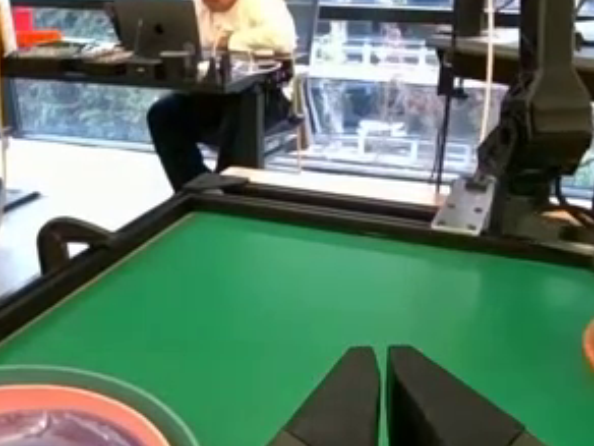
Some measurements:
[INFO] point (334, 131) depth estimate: 3.5 metres.
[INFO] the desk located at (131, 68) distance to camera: 2.2 metres.
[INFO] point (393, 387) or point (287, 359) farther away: Point (287, 359).
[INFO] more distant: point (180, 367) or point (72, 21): Point (72, 21).
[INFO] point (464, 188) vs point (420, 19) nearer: Point (464, 188).
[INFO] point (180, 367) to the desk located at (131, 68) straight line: 1.9 metres.
